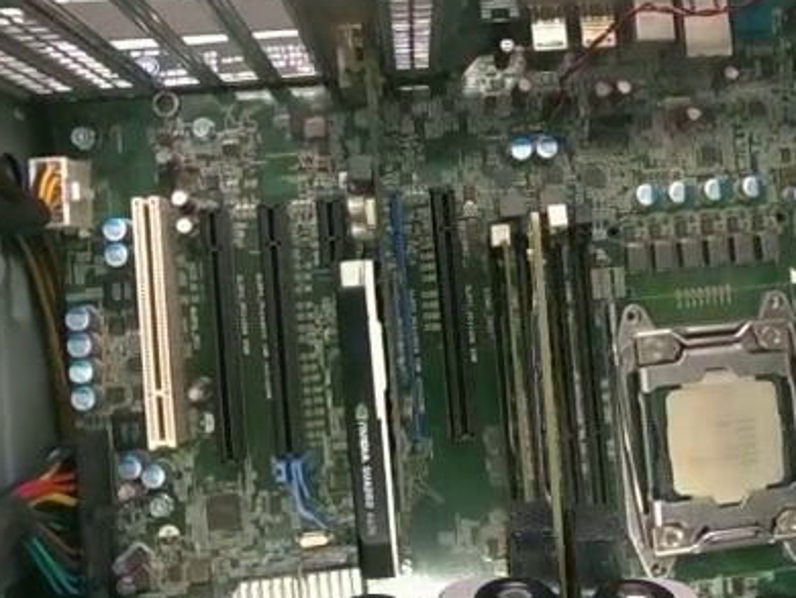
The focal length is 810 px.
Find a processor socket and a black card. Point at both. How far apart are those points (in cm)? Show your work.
Processor socket: at (725, 433), depth ≈ 29.8 cm
Black card: at (364, 425), depth ≈ 22.4 cm
Gap across the image ≈ 12.2 cm
Depth gap = 29.8 - 22.4 = 7.4 cm
Distance = √(gap across the image² + depth gap²) = √(12.2² + 7.4²) = 14.3 cm
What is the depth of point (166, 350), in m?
0.272
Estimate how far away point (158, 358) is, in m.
0.274
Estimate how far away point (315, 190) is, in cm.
29.6
